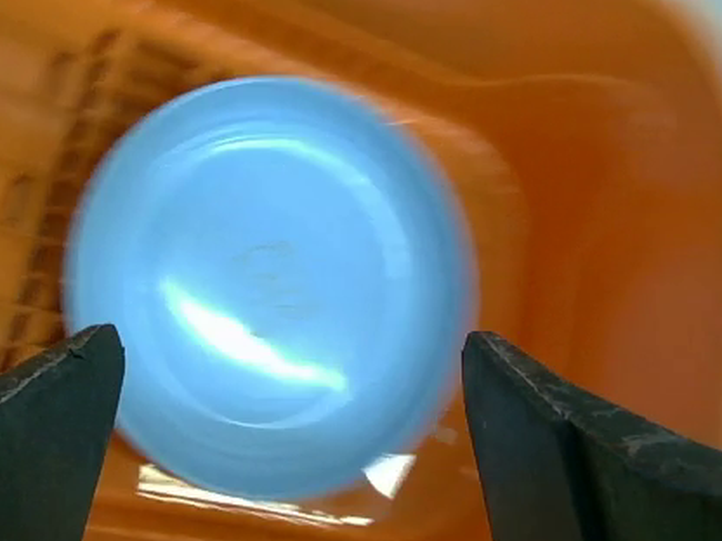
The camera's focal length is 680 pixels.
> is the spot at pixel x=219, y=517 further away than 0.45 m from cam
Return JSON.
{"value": false}
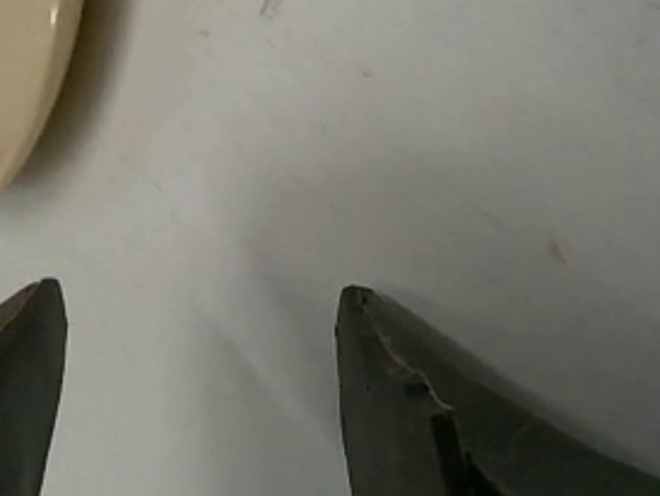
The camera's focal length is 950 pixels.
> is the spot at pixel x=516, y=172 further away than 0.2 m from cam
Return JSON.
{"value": false}
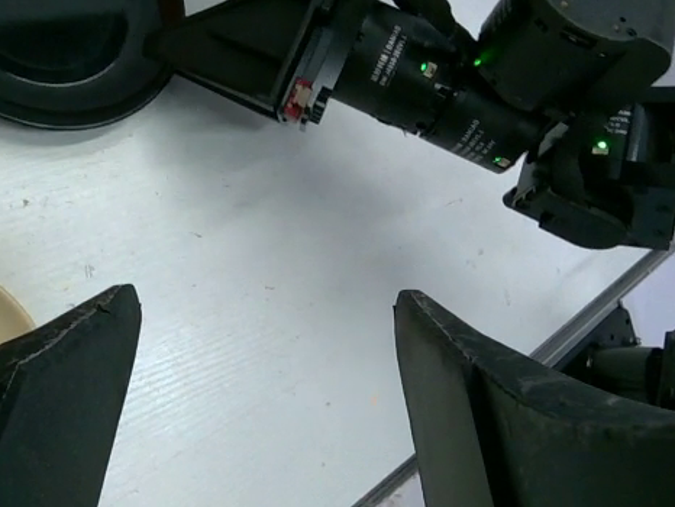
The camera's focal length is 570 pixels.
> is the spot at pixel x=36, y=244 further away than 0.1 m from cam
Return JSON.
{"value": true}
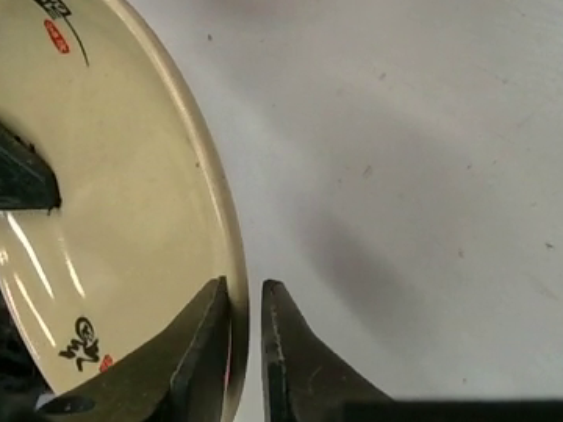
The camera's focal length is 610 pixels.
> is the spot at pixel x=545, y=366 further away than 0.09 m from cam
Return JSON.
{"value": true}
